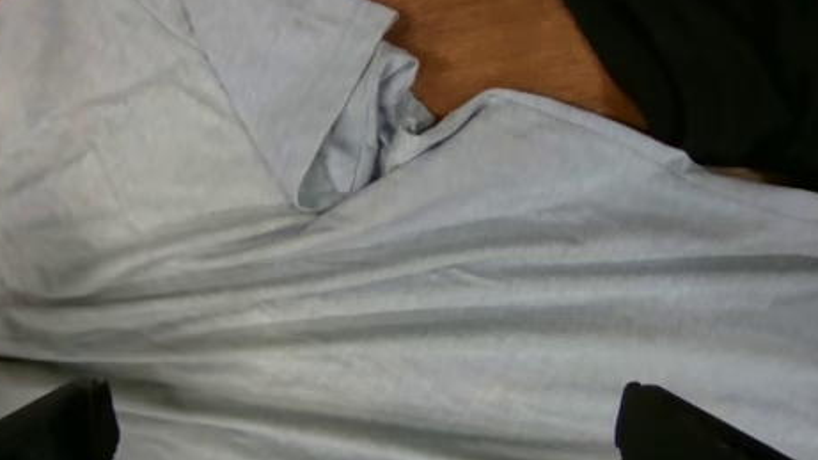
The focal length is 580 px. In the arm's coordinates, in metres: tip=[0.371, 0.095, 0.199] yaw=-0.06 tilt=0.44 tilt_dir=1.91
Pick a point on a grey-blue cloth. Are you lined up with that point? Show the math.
Grey-blue cloth: at (368, 293)
Where the gripper would land: (440, 255)
Gap right in the picture ≈ -0.038 m
Gap up in the picture ≈ -0.022 m
Picture right, in the arm's axes = (cos(yaw), sin(yaw)) = (cos(-0.06), sin(-0.06)) = (0.998, -0.060)
Picture up, in the arm's axes = (-sin(yaw), cos(yaw)) = (0.060, 0.998)
Move = gap right * picture right + gap up * picture up = -0.038 * (0.998, -0.060) + (-0.022) * (0.060, 0.998) = (-0.039, -0.020) m
Goal = tip + move = (0.371, 0.095) + (-0.039, -0.020) = (0.332, 0.075) m
Length of the move = sqrt((-0.039)^2 + (-0.020)^2) = 0.044 m
Lined up (within 0.02 m)? 0.044 >= 0.02, so no
